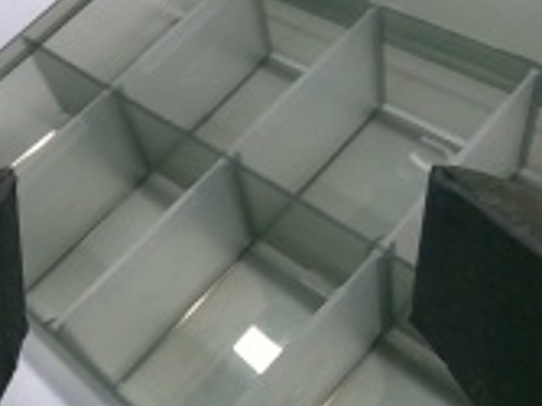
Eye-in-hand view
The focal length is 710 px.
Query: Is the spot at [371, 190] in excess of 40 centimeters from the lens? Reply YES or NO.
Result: NO
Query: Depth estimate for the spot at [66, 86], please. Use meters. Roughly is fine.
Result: about 0.23 meters
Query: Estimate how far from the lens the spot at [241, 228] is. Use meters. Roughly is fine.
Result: about 0.21 meters
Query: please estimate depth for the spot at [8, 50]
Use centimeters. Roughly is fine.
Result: about 23 centimeters
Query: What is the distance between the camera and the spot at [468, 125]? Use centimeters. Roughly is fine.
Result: about 23 centimeters
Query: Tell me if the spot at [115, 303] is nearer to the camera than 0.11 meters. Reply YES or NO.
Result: NO
